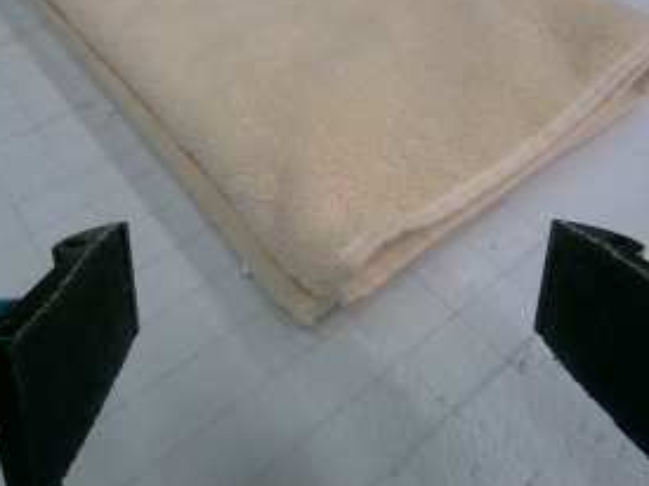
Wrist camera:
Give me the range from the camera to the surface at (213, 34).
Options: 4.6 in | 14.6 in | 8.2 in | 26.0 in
8.2 in

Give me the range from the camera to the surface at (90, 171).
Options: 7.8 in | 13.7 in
7.8 in

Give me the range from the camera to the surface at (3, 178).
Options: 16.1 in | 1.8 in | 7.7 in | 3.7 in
7.7 in

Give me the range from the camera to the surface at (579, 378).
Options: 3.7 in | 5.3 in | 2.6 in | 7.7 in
3.7 in

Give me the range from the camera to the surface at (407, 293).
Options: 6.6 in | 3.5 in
6.6 in

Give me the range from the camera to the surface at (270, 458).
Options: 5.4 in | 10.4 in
5.4 in

